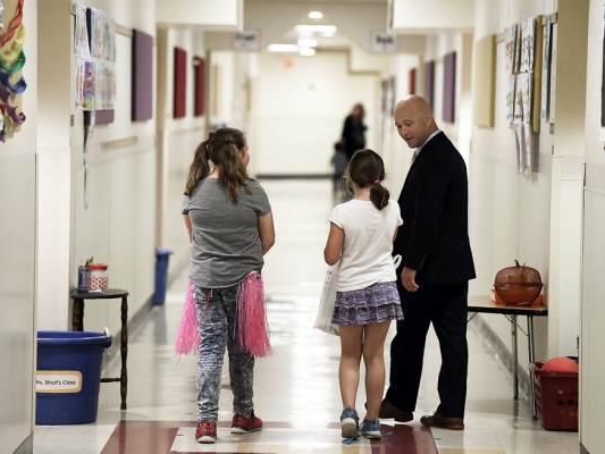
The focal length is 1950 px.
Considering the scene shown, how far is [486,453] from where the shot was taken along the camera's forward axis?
845cm

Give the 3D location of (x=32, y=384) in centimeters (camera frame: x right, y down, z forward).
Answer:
(-113, 66, 813)

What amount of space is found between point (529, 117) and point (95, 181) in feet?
8.27

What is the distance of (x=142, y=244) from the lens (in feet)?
47.8

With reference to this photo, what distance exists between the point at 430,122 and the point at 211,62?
1633 centimetres

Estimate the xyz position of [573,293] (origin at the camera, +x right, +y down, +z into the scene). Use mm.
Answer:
(1327, 325, 9507)

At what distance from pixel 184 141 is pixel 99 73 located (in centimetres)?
1011

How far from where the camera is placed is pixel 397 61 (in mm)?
31025

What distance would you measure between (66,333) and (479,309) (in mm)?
2014

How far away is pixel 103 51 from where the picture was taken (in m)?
11.2

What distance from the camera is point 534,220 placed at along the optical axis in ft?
34.5

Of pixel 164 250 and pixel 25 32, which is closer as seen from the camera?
pixel 25 32

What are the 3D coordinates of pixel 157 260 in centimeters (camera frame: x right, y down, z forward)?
(-118, 27, 1581)

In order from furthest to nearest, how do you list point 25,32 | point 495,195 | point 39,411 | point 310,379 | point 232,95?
point 232,95 > point 495,195 > point 310,379 > point 39,411 > point 25,32

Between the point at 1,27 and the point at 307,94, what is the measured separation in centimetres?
3678

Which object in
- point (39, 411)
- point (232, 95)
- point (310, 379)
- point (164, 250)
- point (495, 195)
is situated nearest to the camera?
point (39, 411)

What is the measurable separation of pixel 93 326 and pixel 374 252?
3144 mm

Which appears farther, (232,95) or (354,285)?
(232,95)

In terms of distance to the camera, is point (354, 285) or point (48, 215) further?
point (48, 215)

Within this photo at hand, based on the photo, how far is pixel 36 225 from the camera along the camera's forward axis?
8.19 metres

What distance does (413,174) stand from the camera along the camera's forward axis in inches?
349

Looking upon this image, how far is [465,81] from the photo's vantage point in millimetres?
16120

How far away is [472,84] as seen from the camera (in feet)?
49.2
